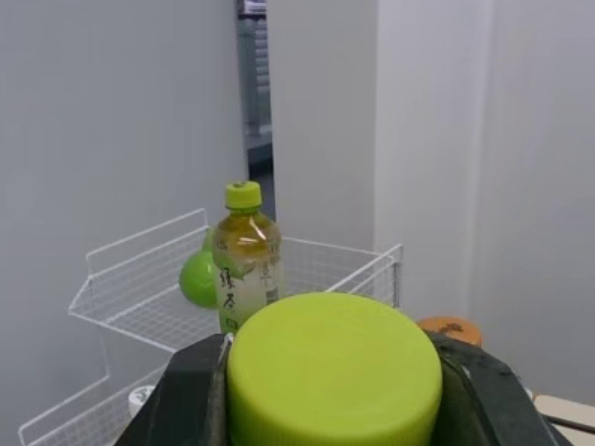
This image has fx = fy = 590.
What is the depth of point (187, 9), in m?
0.834
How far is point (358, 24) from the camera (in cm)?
84.6
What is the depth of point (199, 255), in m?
0.614
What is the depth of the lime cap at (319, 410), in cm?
7.9
